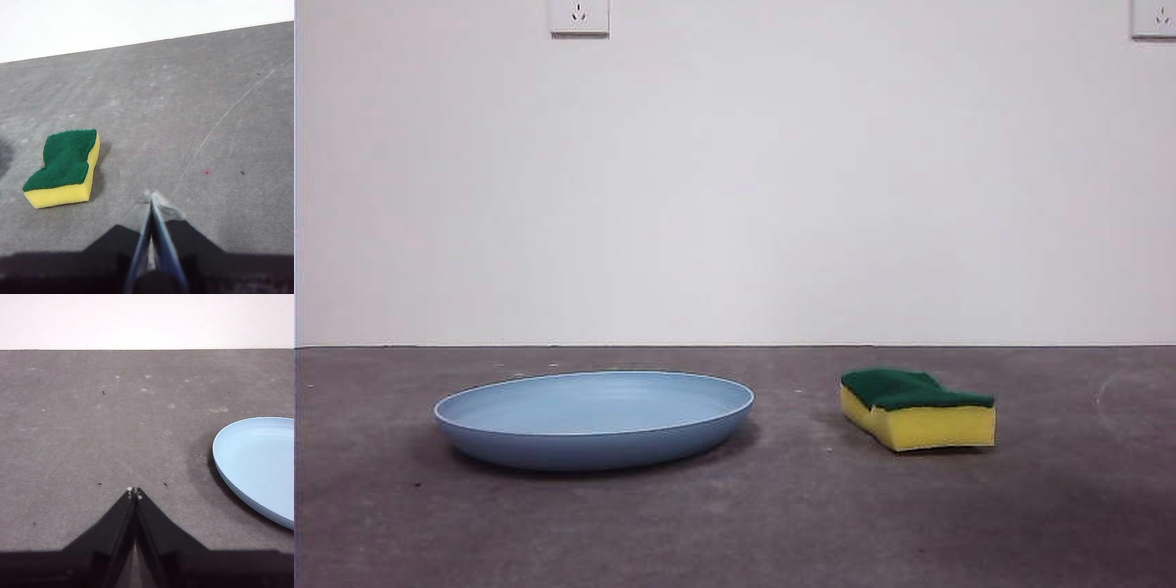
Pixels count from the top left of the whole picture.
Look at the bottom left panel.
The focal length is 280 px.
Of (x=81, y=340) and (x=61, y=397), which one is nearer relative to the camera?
(x=61, y=397)

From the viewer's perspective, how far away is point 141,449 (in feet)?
1.206

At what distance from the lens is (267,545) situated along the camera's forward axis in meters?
0.252

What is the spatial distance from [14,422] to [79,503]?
20.3 centimetres

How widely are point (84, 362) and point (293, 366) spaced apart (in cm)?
50.0

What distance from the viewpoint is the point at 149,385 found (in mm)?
555

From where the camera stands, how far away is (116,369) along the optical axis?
624mm

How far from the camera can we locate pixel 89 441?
0.378 metres

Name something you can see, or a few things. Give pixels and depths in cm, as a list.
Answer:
- plate (277,468): 33.7 cm

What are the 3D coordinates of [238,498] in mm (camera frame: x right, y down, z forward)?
(96, 61, 298)

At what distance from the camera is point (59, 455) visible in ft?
1.138

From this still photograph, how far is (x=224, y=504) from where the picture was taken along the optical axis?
0.291 meters

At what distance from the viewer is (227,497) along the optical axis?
0.983 feet

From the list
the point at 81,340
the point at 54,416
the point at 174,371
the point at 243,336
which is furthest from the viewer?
the point at 243,336

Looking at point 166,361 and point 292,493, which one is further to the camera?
point 166,361

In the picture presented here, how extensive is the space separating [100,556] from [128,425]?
0.360 meters

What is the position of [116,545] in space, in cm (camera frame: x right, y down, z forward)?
(-0.9, 3.1, 8.1)

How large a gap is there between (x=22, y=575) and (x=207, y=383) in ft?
1.848
